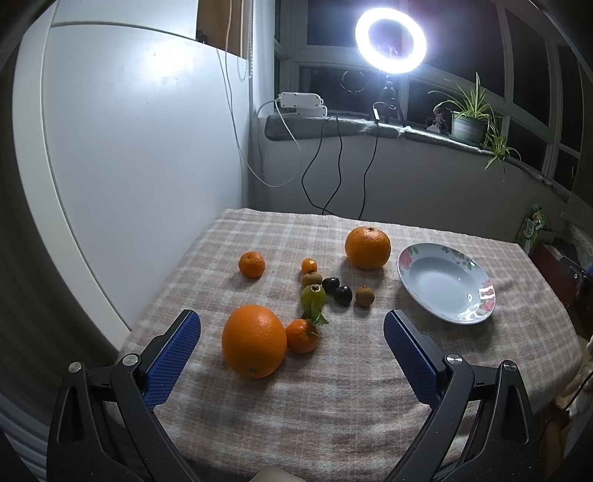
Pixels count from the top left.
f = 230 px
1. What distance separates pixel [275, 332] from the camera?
20.0 cm
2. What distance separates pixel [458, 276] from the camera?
31.1 cm
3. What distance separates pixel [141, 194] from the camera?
26.8 cm
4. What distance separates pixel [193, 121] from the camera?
35.7 cm
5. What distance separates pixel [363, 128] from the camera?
59.9 cm
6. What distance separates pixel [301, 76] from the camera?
114.9 cm
